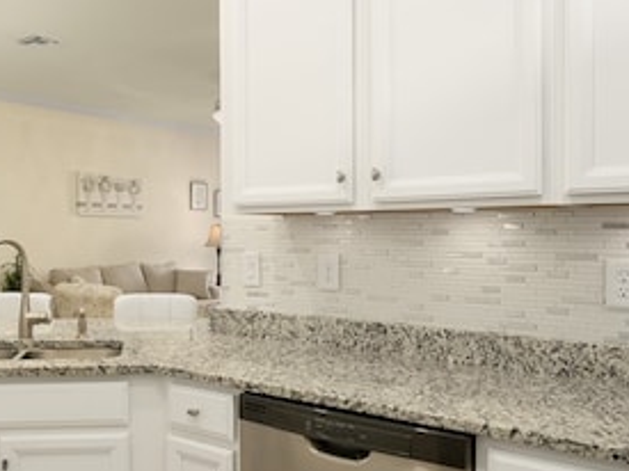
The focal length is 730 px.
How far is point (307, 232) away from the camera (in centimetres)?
255

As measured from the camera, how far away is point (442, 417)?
159cm

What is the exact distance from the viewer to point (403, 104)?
2036 millimetres

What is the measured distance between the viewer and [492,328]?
2.20 m

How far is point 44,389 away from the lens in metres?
2.00

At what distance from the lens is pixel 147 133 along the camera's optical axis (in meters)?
7.96

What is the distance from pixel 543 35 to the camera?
1.83 m

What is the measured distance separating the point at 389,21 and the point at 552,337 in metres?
0.96

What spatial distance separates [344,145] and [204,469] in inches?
39.2

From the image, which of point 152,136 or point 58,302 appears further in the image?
point 152,136

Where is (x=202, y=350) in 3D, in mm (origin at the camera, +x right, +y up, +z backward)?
(-366, -371, -2311)

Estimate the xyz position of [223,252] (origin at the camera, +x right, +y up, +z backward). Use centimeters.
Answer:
(-36, -7, -278)

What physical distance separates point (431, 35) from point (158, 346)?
1275mm

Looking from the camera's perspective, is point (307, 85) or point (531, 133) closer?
point (531, 133)

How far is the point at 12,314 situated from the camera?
3143 millimetres

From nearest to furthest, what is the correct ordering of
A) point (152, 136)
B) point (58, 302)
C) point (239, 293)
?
point (239, 293) → point (58, 302) → point (152, 136)

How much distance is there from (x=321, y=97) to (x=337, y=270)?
606 mm

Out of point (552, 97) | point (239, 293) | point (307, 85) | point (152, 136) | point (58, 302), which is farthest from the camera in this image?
point (152, 136)

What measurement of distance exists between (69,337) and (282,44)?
4.15 feet

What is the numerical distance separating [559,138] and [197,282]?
6060 mm

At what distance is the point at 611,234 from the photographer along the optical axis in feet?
6.65

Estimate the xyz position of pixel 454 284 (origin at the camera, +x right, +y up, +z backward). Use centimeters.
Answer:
(40, -15, -228)
